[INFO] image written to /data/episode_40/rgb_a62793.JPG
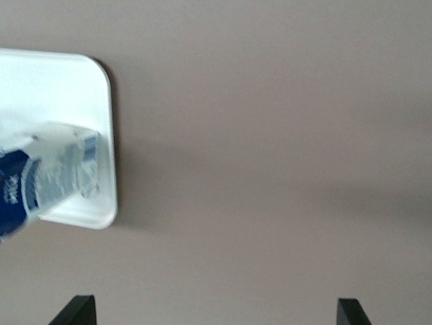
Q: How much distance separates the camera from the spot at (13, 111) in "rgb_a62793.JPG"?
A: 53.3 centimetres
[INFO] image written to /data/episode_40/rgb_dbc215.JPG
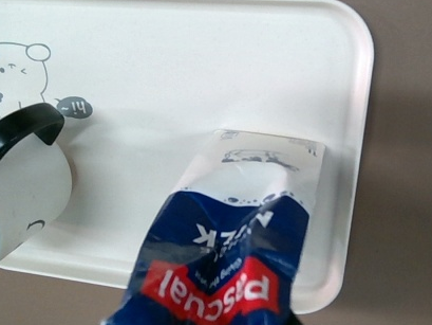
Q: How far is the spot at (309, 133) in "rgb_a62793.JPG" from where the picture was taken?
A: 42.7 centimetres
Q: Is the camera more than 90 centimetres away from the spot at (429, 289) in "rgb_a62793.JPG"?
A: no
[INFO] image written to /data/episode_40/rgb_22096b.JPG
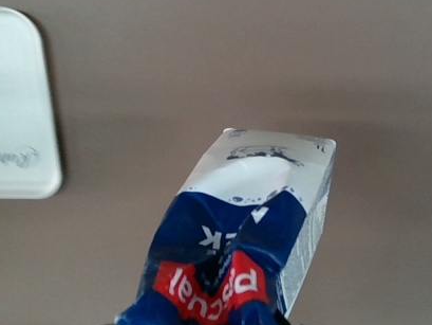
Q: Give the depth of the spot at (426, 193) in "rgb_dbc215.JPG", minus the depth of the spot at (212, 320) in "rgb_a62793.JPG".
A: -29.3 centimetres
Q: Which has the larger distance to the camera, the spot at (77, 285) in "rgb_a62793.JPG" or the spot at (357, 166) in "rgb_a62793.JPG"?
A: the spot at (77, 285) in "rgb_a62793.JPG"
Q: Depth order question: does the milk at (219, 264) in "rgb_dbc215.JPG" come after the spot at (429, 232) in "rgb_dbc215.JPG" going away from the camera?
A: no
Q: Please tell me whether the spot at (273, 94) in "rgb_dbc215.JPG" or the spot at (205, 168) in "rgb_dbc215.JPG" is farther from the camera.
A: the spot at (273, 94) in "rgb_dbc215.JPG"
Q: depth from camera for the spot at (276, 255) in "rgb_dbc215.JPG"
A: 13.1 centimetres
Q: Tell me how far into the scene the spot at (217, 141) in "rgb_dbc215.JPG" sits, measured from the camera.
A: 24.2 centimetres
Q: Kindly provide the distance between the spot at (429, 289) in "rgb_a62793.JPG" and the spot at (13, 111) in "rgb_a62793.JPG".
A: 54.4 centimetres
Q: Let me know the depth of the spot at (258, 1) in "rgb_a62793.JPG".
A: 39.9 centimetres
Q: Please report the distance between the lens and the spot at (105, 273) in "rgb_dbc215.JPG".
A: 34.1 centimetres
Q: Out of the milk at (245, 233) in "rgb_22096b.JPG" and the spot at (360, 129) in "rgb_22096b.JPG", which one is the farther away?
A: the spot at (360, 129) in "rgb_22096b.JPG"
